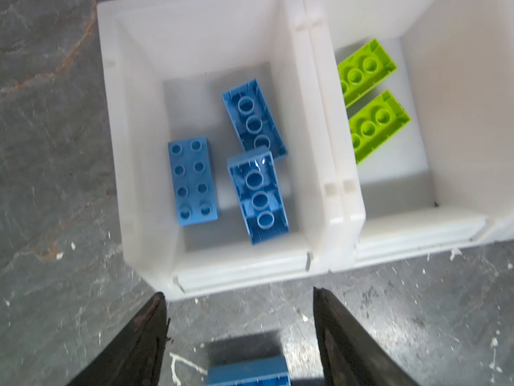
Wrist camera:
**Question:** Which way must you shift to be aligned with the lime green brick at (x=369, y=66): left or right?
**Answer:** Right.

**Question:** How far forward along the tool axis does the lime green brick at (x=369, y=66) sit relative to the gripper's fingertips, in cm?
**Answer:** 15.3 centimeters.

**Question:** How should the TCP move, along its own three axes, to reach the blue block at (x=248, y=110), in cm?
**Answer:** Right: 0.7 centimeters / up: 4.8 centimeters / forward: 13.1 centimeters.

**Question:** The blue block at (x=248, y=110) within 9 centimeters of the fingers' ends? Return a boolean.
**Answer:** False

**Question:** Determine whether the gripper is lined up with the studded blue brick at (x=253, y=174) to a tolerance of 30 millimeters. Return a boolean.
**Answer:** True

